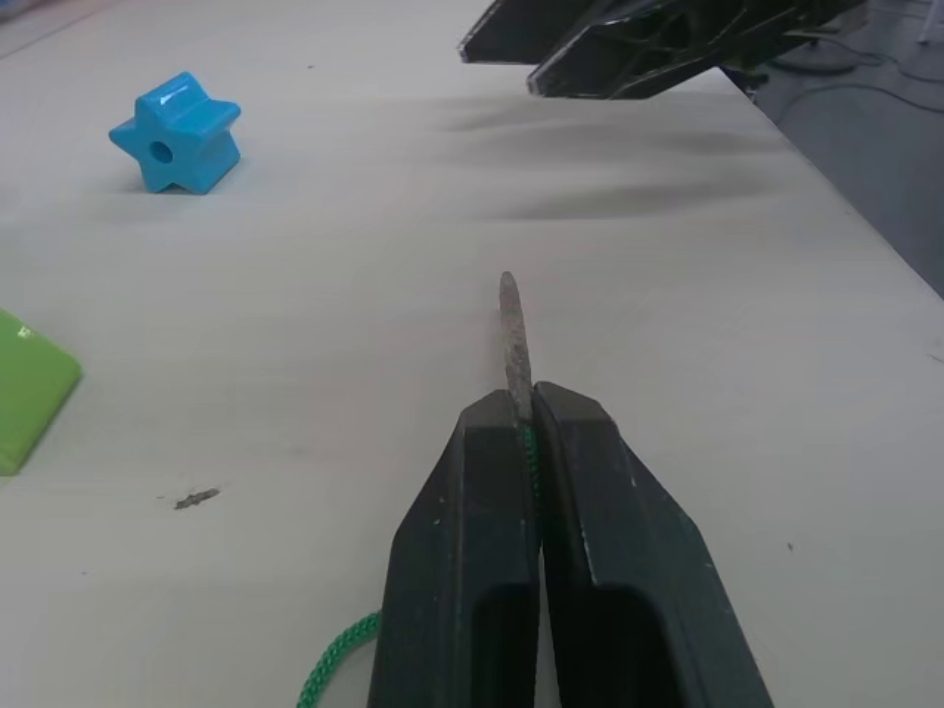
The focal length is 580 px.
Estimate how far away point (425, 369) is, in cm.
12.8
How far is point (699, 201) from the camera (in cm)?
18.0
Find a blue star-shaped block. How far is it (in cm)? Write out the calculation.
Position in the image: (179, 139)
Opposite edges: (142, 175), (217, 100)
Size in pixels = sqrt((217 - 142)**2 + (175 - 100)**2) = 106 px
True size ~ 3.6 cm
Distance = focal length * true size / size in pixels = 580 * 3.6 / 106 = 19.7 cm
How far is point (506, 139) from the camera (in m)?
0.221
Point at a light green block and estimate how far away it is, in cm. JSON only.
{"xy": [40, 375], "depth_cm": 12.2}
